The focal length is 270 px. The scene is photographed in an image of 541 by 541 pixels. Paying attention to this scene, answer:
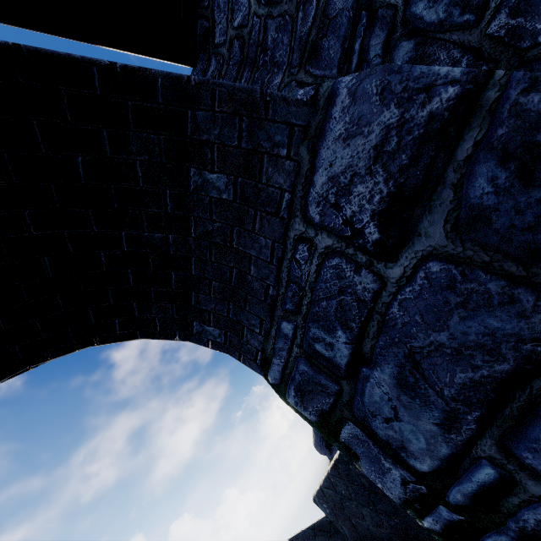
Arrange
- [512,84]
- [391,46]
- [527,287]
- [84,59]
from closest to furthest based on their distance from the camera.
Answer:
1. [512,84]
2. [527,287]
3. [84,59]
4. [391,46]

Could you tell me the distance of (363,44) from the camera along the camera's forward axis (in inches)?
97.9

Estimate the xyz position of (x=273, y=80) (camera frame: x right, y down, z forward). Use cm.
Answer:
(3, -219, 312)

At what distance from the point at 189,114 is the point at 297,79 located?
6.28ft

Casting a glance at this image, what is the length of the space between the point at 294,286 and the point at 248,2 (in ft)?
11.3

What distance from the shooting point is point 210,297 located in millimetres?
2283

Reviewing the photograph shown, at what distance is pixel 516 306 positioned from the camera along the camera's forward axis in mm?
1050

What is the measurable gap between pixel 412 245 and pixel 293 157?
0.77m

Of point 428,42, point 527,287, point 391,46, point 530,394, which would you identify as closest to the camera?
point 527,287

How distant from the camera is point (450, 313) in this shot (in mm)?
1216

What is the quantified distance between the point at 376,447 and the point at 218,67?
451 cm

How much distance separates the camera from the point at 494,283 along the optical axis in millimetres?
1075

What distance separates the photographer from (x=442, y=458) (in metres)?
1.47

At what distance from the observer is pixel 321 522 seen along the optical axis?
4586mm

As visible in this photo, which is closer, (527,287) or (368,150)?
(527,287)

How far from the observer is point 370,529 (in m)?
2.86

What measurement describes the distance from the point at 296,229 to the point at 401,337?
83 cm

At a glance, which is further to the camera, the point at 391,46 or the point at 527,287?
the point at 391,46

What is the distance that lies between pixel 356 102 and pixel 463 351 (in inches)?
48.0

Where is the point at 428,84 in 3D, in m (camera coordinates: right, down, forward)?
(0.61, -0.71, 1.04)

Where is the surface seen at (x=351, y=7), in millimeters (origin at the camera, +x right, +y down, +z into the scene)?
(733, -2392, 2457)

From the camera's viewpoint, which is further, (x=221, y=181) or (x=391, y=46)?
(x=391, y=46)

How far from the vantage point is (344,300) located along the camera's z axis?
61.7 inches
